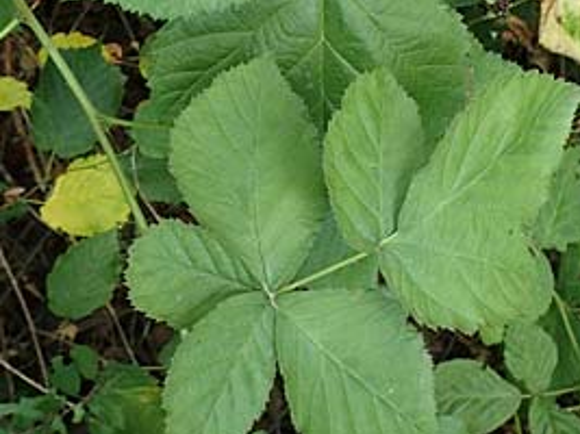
So how far away from us is pixel x=309, y=16 in this picture in inches? ~23.9 inches.
So how far away from us is the green leaf near x=326, y=37 in this picture in inches? ~23.9 inches.
So how far away from us is the thin stem near x=324, y=272 in this picture in inches? ~23.4 inches.
So how far away from us is pixel x=209, y=343 in this picture in inches? ~22.8 inches.
So how far away from us is pixel x=177, y=267 in this picture in inches? ~23.5 inches.
